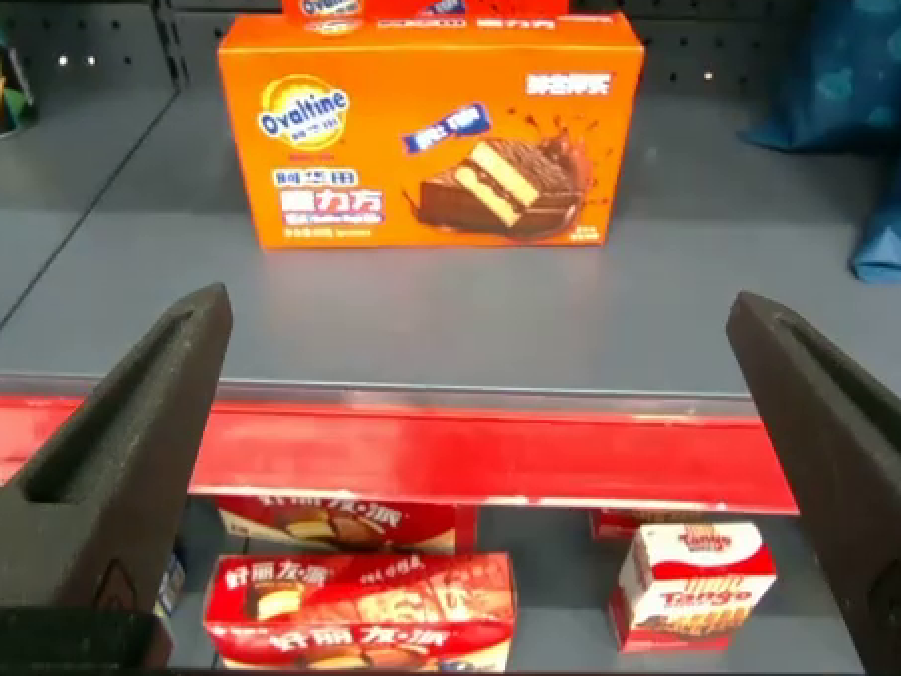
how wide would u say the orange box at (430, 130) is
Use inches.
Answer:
4.1
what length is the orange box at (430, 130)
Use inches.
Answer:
6.9
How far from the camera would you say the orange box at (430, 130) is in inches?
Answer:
11.4
